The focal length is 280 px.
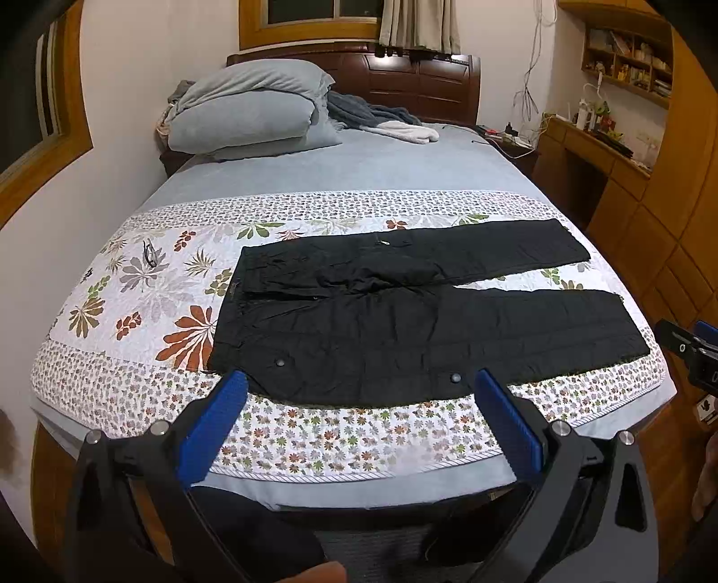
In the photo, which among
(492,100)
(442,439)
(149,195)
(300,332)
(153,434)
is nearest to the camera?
(153,434)

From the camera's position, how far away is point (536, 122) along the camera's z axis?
166.5 centimetres

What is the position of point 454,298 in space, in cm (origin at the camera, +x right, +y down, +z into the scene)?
(18.0, 0.5, 51.2)

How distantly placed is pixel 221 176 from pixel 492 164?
4.025 ft

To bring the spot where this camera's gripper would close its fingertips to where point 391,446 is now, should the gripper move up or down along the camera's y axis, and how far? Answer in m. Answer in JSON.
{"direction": "down", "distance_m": 0.175}

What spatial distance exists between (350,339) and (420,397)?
145mm

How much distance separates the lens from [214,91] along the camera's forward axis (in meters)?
0.849

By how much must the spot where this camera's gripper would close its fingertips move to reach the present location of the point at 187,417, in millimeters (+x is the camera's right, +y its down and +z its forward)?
(-59, 7, -57)

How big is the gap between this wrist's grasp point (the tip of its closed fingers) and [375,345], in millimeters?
316

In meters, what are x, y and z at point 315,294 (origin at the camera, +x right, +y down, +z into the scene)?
(-0.086, -0.001, 0.517)

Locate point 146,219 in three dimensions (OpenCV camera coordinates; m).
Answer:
(-0.763, -0.272, 0.739)

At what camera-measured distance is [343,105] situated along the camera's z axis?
126.3cm

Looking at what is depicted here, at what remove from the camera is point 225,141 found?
38.22 inches

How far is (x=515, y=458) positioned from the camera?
0.070 m

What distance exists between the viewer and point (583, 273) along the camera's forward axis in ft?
1.888

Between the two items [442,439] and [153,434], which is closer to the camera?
[153,434]

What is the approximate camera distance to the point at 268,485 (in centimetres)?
29.9

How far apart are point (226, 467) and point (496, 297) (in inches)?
22.19

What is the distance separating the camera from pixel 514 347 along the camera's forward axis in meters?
0.435

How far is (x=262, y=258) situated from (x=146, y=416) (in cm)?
41.4

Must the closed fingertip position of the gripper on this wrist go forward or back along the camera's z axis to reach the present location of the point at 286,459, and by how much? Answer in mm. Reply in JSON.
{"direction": "forward", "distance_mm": 191}

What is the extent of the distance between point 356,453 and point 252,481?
0.506ft

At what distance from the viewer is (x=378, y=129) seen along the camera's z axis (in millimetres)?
1274

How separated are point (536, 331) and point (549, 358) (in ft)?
0.212

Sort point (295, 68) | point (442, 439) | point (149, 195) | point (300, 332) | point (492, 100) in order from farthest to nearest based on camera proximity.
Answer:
point (492, 100), point (149, 195), point (295, 68), point (300, 332), point (442, 439)

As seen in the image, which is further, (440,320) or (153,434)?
(440,320)

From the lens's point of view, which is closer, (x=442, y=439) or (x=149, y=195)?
(x=442, y=439)
